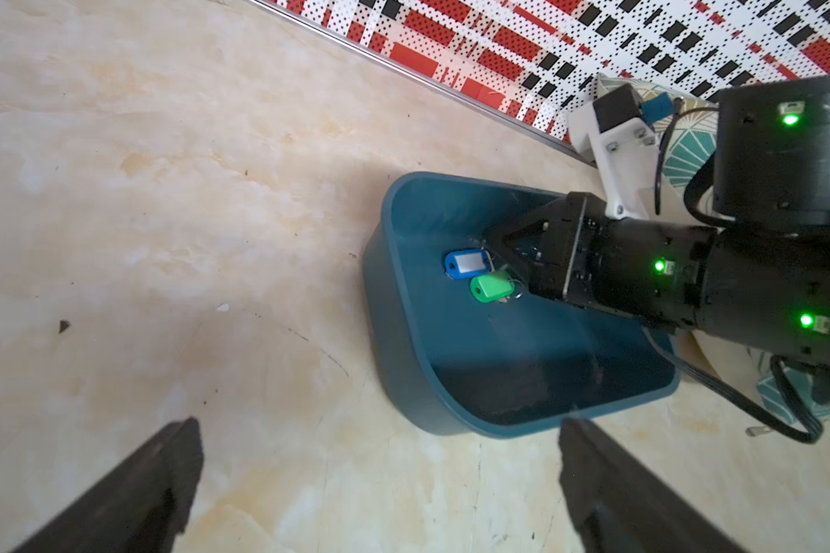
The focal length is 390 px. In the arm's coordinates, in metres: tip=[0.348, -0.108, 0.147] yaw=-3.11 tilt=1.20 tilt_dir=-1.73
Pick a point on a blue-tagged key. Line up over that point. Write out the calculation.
Blue-tagged key: pixel (462, 262)
Spot straight below the gripper: (255, 502)
Error right in the image ≈ 0.138 m
Error up in the image ≈ 0.161 m
Image right, in the arm's axes = (cos(yaw), sin(yaw)) = (cos(-3.11), sin(-3.11)) = (-1.000, -0.032)
Image up, in the arm's axes = (-sin(yaw), cos(yaw)) = (0.032, -1.000)
Move = error right * image right + error up * image up = 0.138 * (-1.000, -0.032) + 0.161 * (0.032, -1.000) = (-0.133, -0.165) m
New position = tip + move = (0.348, -0.108) + (-0.133, -0.165) = (0.215, -0.273) m
Distance to move = sqrt((-0.133)^2 + (-0.165)^2) = 0.212 m
Lined up before the move (within 0.02 m)? 0.212 >= 0.02, so no
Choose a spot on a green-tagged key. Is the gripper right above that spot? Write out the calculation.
Green-tagged key: pixel (490, 287)
Spot straight below the gripper: (255, 502)
Error right in the image ≈ 0.167 m
Error up in the image ≈ 0.147 m
Image right, in the arm's axes = (cos(yaw), sin(yaw)) = (cos(-3.11), sin(-3.11)) = (-1.000, -0.032)
Image up, in the arm's axes = (-sin(yaw), cos(yaw)) = (0.032, -1.000)
Move = error right * image right + error up * image up = 0.167 * (-1.000, -0.032) + 0.147 * (0.032, -1.000) = (-0.162, -0.152) m
New position = tip + move = (0.348, -0.108) + (-0.162, -0.152) = (0.186, -0.260) m
Distance to move = sqrt((-0.162)^2 + (-0.152)^2) = 0.222 m
Lined up (within 0.02 m)? 0.222 >= 0.02, so no
